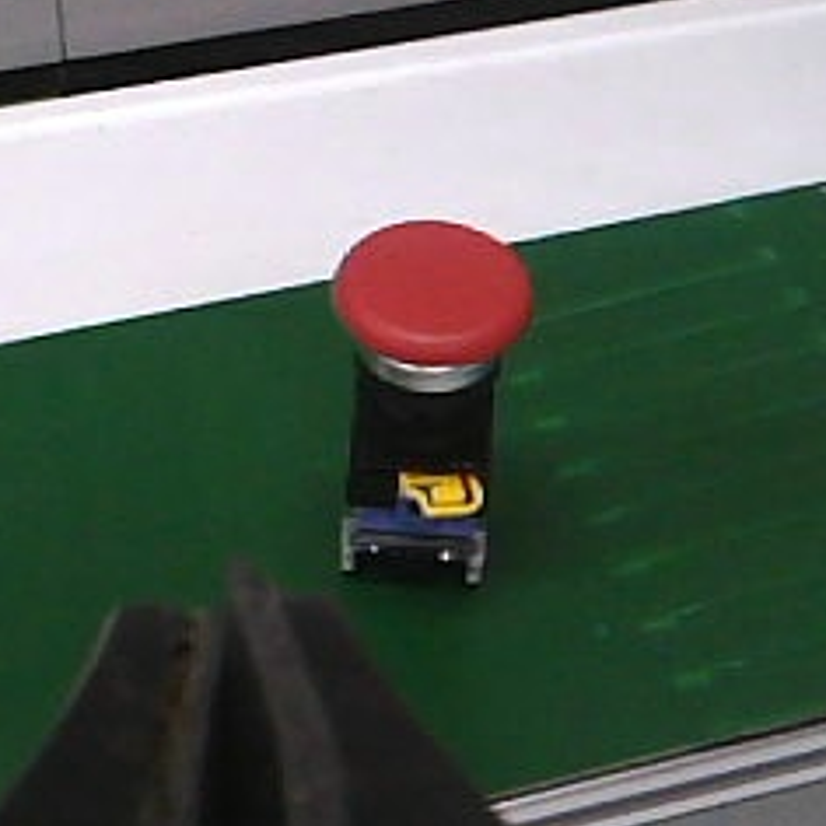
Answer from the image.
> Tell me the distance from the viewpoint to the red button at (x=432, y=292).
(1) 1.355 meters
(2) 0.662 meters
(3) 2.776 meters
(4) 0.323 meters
(4)
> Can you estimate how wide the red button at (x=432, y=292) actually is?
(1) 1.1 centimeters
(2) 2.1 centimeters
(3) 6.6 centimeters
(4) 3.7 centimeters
(4)
